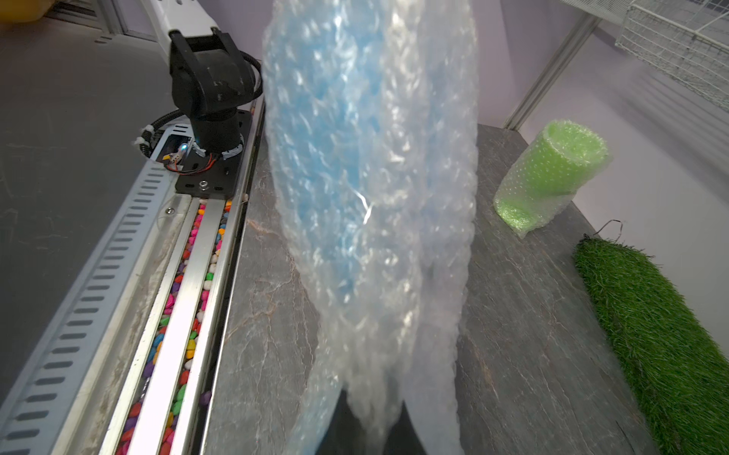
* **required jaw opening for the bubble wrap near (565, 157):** 0.102 m
